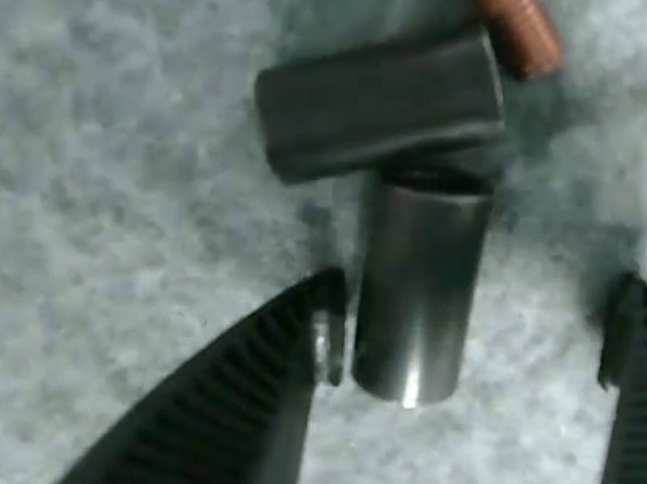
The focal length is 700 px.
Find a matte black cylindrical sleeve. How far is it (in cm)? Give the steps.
Pixel: (433, 212)
Edges: (395, 399), (440, 169)
Size in pixels = √((440 - 395)² + (399 - 169)²) = 234 px
True size ≈ 3.6 cm
Distance from the camera = focal length · true size / size in pixels = 700 · 3.6 / 234 = 10.8 cm
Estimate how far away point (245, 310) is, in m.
0.120
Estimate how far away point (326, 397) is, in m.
0.124
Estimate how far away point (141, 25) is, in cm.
11.0
